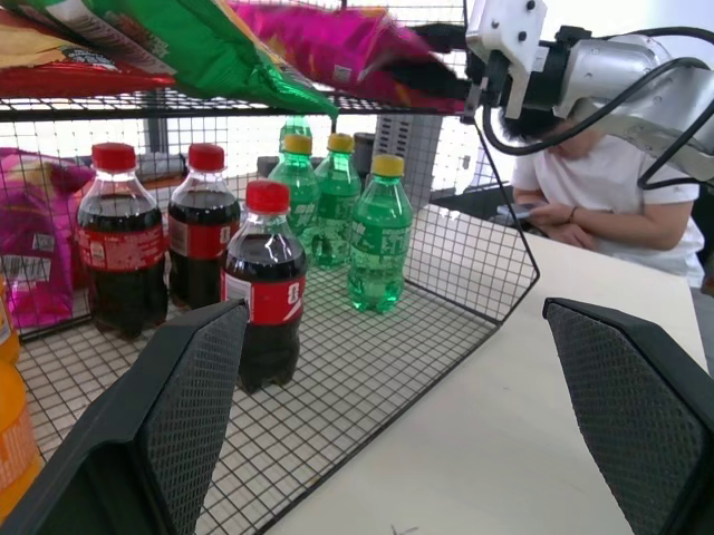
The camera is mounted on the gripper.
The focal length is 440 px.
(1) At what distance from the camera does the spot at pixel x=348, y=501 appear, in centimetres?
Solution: It's about 25.6 centimetres away.
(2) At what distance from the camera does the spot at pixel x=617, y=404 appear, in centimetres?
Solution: It's about 7.6 centimetres away.
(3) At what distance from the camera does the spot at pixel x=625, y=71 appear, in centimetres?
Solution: It's about 30.6 centimetres away.
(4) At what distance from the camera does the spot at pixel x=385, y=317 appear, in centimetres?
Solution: It's about 45.0 centimetres away.
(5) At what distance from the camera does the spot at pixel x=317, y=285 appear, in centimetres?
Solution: It's about 49.0 centimetres away.
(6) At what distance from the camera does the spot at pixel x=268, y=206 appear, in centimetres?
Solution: It's about 28.5 centimetres away.
